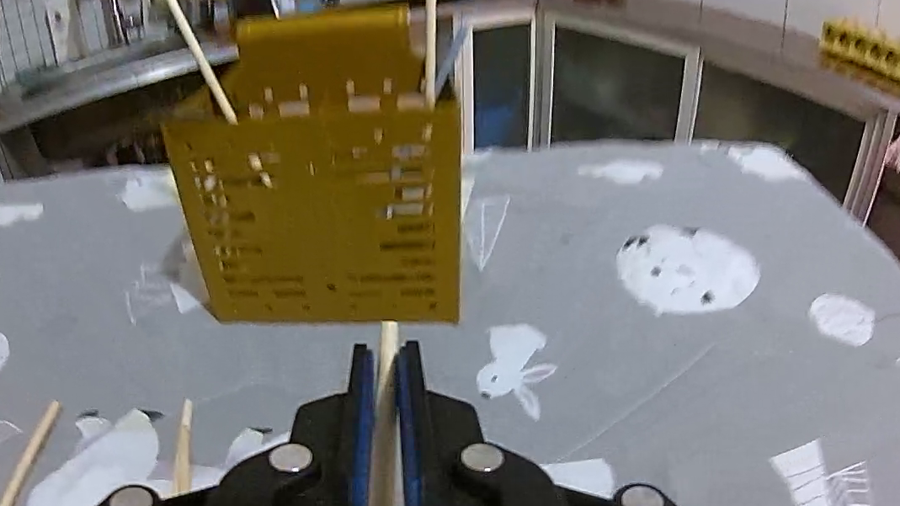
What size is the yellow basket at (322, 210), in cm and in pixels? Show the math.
Physical size ≈ 18.3 cm
Edges: (311, 16), (311, 321)
Size in the image = 321 − 16 = 305 px
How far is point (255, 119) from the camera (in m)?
0.245
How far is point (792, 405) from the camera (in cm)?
20.5
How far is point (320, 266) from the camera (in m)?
0.287
